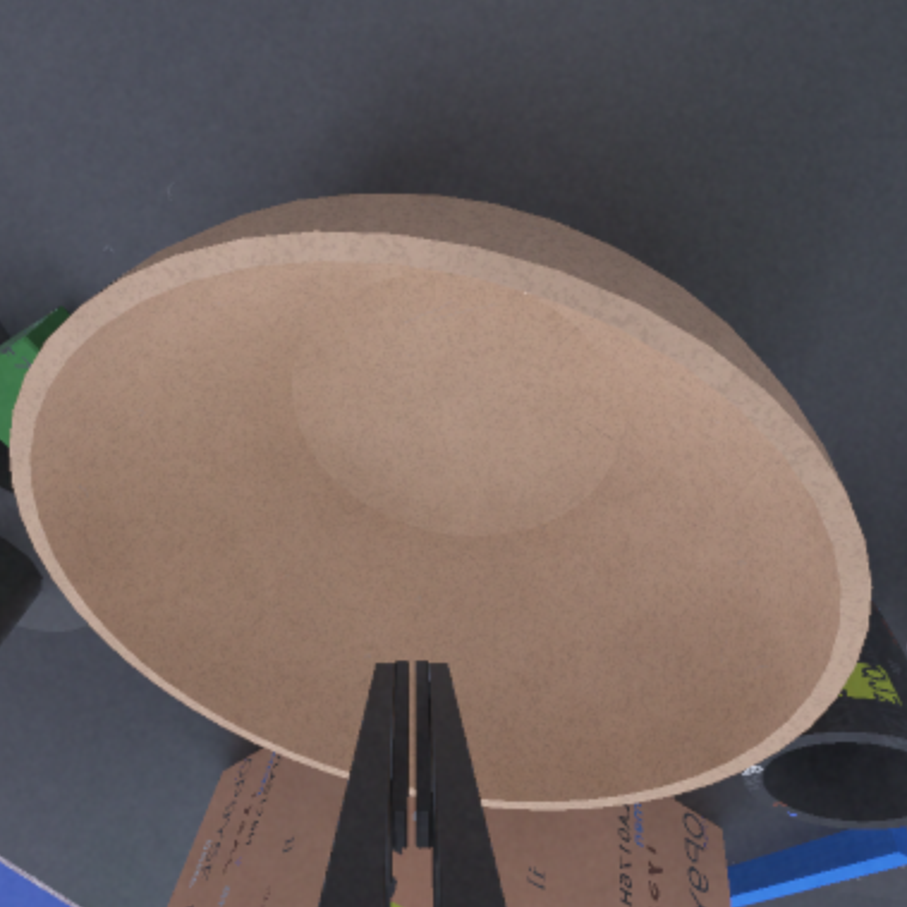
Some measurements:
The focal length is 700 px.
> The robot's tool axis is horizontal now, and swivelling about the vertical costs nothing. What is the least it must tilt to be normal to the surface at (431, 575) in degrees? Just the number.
44
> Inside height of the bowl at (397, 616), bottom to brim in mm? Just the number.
62
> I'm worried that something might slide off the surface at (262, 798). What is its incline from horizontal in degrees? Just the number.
90
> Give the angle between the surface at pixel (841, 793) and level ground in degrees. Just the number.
86
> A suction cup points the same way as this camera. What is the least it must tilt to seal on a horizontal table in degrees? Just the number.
43
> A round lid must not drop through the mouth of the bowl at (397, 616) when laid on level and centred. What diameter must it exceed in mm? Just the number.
154
